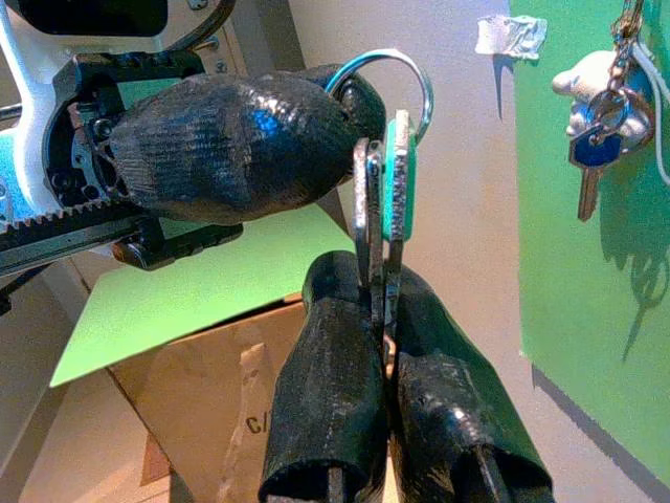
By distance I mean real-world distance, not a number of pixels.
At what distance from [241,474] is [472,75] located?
0.913m

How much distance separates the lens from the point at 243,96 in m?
0.074

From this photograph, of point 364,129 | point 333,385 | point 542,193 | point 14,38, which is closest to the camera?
point 333,385

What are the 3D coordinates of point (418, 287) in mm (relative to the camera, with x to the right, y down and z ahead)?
(15, 7, 76)

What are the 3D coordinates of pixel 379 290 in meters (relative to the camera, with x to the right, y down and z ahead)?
(0.007, 0.007, 0.070)

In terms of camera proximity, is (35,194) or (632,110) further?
(632,110)

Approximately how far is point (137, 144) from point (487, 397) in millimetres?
83

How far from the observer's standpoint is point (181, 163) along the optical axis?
0.082m

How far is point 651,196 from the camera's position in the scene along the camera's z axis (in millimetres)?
198

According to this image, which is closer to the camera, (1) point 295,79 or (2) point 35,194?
(1) point 295,79

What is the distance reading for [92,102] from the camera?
118 millimetres

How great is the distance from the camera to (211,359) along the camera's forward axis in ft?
2.653

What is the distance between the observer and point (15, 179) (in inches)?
5.06

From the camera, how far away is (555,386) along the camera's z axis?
350mm

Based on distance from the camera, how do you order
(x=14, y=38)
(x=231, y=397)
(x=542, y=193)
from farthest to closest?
1. (x=231, y=397)
2. (x=542, y=193)
3. (x=14, y=38)

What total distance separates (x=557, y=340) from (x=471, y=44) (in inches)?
8.92

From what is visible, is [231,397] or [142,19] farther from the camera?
[231,397]

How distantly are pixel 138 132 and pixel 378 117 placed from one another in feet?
0.167

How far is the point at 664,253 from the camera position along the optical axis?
20.2 cm

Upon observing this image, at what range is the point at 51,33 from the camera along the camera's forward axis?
11.8cm

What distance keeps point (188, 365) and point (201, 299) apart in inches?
5.27

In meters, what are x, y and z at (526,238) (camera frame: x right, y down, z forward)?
(0.138, -0.008, 0.305)

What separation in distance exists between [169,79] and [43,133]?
40 mm
